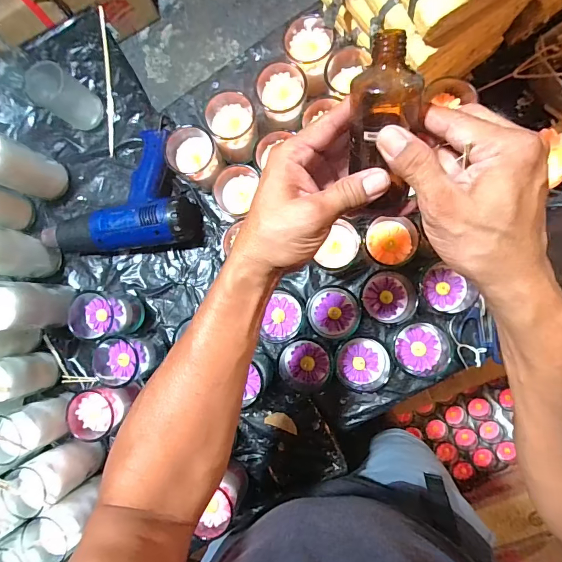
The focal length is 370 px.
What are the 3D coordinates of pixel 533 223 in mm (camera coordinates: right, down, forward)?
(154, -35, 228)

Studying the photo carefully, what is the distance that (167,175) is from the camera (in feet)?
1.98

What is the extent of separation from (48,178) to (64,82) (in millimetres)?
154

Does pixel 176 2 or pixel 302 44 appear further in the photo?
pixel 176 2

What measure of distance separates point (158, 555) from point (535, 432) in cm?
28.6

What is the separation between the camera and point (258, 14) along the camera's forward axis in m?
1.30

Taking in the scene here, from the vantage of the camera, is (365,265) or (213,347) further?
(365,265)

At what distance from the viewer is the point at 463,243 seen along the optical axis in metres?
0.24

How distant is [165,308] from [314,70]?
1.372ft

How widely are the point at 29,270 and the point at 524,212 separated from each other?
66.7 cm

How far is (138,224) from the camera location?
544mm

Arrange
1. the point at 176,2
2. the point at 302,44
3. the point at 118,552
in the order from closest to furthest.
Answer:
1. the point at 118,552
2. the point at 302,44
3. the point at 176,2

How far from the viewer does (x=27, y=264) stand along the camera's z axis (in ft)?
1.95

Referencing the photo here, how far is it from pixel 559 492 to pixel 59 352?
2.200 ft

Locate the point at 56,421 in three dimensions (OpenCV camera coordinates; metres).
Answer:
(-0.324, 0.203, 0.539)

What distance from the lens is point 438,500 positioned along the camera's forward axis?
46.5 cm

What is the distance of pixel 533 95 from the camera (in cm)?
53.2

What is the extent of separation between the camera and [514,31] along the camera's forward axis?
20.27 inches

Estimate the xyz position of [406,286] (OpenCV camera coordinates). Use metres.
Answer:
(0.168, 0.007, 0.502)

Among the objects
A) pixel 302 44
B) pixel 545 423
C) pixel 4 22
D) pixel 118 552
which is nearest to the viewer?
pixel 118 552

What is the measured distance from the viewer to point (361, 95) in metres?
0.25

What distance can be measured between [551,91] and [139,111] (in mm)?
621

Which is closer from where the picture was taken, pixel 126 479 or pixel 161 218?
pixel 126 479
